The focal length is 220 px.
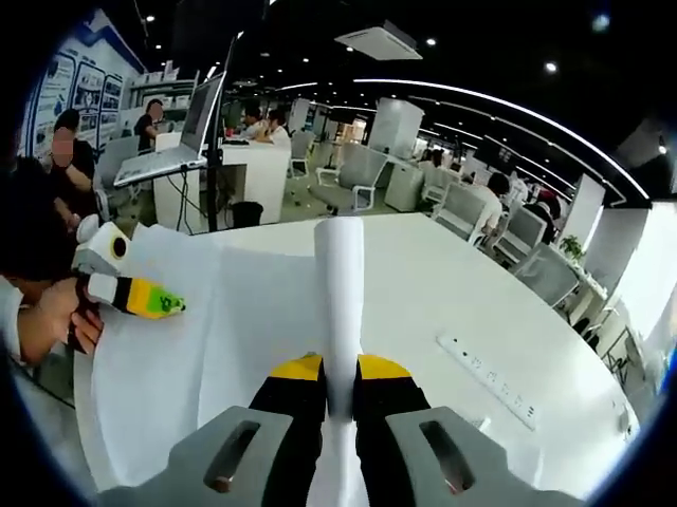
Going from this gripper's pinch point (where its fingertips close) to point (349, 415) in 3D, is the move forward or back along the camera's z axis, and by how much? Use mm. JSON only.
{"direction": "back", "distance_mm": 43}

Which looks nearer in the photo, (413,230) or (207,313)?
(207,313)

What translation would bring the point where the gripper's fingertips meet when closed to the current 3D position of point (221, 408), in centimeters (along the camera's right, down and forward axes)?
(-14.2, 11.3, 5.2)

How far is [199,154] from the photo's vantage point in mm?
451

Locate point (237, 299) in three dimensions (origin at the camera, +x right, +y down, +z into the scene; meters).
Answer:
(-0.162, 0.068, 0.326)

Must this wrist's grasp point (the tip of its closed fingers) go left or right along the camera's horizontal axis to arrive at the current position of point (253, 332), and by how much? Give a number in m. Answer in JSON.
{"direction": "left", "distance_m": 0.132}

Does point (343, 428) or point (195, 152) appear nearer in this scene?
point (343, 428)

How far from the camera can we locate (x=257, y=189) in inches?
71.22

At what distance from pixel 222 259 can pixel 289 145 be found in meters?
2.134

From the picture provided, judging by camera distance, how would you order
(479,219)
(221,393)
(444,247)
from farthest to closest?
(479,219)
(444,247)
(221,393)

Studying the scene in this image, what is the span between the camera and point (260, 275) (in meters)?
0.389

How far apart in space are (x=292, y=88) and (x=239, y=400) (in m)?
7.030

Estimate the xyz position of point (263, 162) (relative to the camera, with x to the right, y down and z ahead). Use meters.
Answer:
(-0.641, -0.811, 1.703)

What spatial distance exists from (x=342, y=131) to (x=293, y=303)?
593.8 centimetres

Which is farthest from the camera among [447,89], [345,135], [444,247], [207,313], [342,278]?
[345,135]

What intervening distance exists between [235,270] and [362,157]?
2.196 m

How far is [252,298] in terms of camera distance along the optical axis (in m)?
0.339

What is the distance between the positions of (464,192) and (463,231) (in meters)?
0.362

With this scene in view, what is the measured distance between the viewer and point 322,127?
17.321 feet

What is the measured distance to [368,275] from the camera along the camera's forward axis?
1.544ft

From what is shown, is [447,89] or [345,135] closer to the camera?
[447,89]

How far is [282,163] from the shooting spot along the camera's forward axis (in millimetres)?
1805

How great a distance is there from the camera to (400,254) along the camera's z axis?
0.591 m

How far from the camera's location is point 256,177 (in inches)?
68.83

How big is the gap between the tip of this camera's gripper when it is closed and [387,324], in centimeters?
24.9

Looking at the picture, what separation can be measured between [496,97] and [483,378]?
428.0 cm

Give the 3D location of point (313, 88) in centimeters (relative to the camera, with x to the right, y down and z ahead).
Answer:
(-73.1, -485.9, 502.2)
